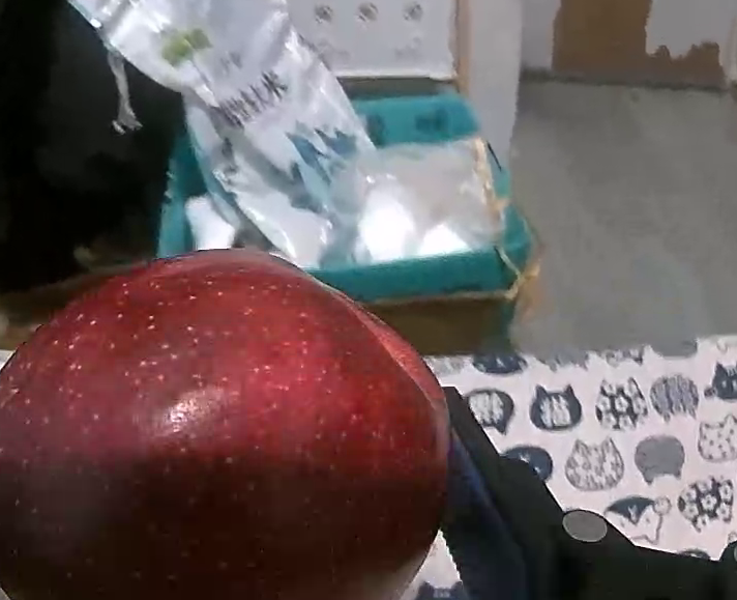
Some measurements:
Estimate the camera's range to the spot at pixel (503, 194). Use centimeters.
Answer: Approx. 56.8 centimeters.
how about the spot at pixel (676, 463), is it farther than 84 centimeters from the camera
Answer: No.
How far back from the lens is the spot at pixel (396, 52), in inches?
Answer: Approx. 29.1 inches.
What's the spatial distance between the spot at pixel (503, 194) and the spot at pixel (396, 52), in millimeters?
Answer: Approx. 280 millimeters.
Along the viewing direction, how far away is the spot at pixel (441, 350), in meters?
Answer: Approx. 0.654 meters.
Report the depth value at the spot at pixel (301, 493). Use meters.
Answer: Approx. 0.079 meters.
